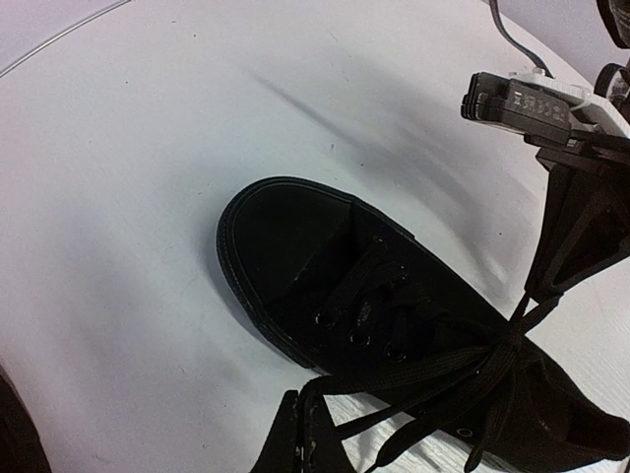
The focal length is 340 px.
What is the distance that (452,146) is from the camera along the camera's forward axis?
24.9cm

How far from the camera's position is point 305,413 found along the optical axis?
3.03 inches

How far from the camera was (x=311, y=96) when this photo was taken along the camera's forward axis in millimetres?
251

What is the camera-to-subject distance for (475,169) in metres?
0.24

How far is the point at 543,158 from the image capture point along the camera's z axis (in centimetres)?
17.6

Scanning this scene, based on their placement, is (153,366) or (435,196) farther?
(435,196)

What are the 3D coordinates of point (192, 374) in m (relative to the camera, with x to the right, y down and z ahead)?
(-0.059, 0.075, 0.156)

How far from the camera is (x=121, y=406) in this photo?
0.14 meters

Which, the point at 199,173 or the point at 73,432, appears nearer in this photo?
the point at 73,432

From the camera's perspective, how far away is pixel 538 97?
4.73 inches

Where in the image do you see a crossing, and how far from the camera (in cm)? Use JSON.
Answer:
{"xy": [500, 345], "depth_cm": 11.6}

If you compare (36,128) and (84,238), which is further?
(36,128)

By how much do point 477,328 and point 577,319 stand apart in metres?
0.16

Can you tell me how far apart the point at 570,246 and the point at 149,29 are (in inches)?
15.67

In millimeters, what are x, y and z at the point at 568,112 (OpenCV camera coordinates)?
(126, -56, 120)

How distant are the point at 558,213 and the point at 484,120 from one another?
7.6 centimetres

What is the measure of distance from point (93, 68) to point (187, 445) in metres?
0.32

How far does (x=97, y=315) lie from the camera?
16.1 centimetres
